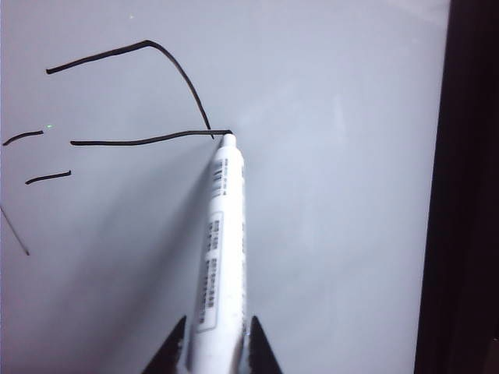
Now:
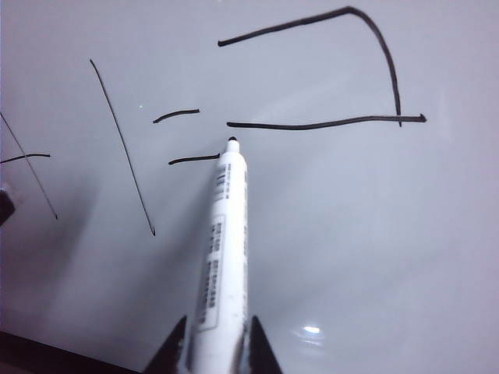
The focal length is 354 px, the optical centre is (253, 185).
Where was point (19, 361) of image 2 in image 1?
out of view
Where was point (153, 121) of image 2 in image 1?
[4, 144]
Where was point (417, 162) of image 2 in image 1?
hidden
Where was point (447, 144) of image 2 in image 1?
[251, 151]
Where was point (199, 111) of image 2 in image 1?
[42, 132]
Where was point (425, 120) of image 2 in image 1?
[231, 132]
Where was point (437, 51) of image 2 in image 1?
[222, 76]
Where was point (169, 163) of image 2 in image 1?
[26, 182]
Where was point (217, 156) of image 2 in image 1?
[69, 173]
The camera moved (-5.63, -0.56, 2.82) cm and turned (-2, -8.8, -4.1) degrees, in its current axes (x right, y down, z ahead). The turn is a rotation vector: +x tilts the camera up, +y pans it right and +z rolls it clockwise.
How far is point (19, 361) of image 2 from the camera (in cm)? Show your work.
Match in image 1: out of view, so can't triangulate
Estimated depth: about 49.6 cm
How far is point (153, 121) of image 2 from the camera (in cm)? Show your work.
Match in image 1: (4, 144)
Lens distortion: small
Without the rotation = (4, 144) rotated by (2, 8.8, 4.1) degrees = (80, 121)
Parallax in x = 80 - 153 = -73 px
Pixels from centre = 80 - 253 = -173 px
Depth = (focal length * move right - pixels from centre * move ahead) / parallax = (354 * (-5.63) - (-173) * 2.82) / (-73) = (-1993.02 - (-487.86)) / (-73) = -1505.16 / (-73) = 20.6 cm
